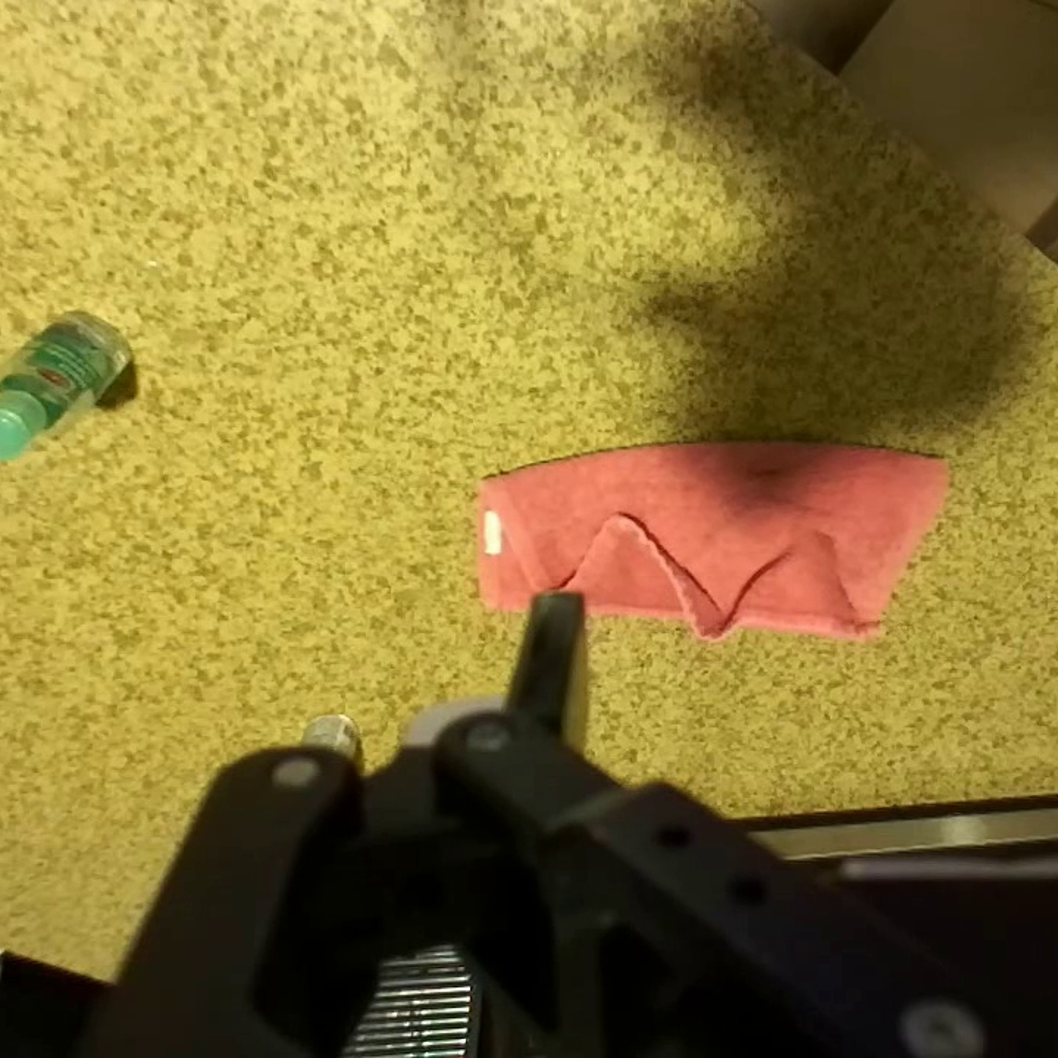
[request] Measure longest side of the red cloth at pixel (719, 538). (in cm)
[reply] about 26.0 cm
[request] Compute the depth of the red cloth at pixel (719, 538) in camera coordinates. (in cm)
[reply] about 65.4 cm
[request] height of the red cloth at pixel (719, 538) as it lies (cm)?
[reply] about 3.2 cm
